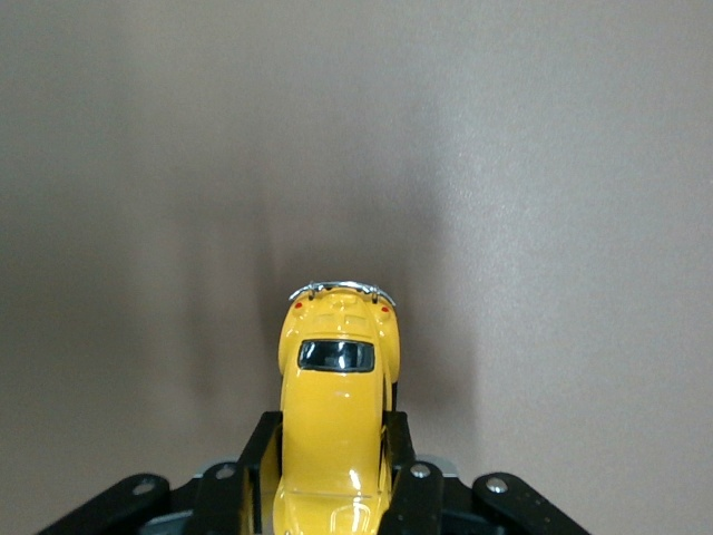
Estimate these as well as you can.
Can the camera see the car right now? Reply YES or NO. YES
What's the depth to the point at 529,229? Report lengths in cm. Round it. 17 centimeters
